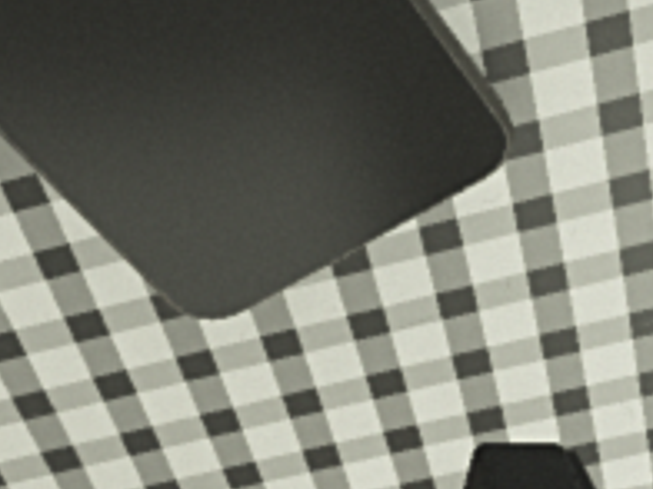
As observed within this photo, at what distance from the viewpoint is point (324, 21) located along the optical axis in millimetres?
239

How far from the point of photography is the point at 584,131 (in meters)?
0.273

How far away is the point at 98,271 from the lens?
28.0 cm

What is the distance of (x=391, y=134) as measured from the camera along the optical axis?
0.843 ft

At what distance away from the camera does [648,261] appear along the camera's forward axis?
29.8 cm
